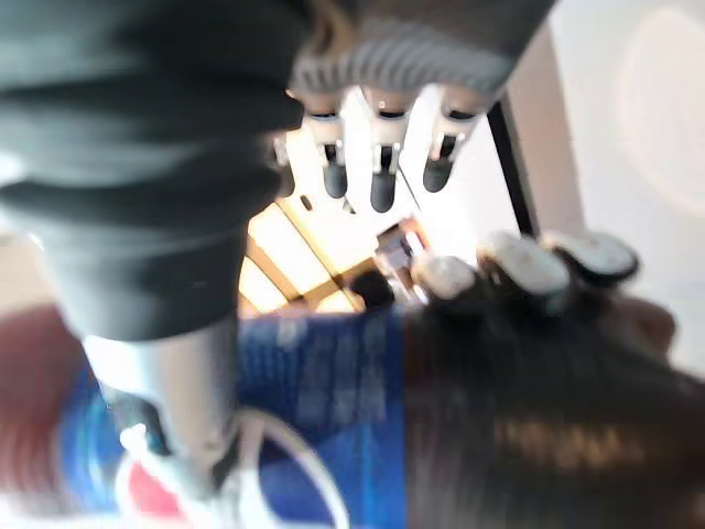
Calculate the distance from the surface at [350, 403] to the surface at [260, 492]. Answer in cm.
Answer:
Around 3 centimetres
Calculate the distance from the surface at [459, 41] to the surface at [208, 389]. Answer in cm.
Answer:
Around 9 centimetres
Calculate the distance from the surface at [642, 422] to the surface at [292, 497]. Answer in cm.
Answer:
Around 8 centimetres
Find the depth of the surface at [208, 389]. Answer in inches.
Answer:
Around 3 inches
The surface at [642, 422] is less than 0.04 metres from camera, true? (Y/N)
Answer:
N
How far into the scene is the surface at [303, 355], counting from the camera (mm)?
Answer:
Around 92 millimetres
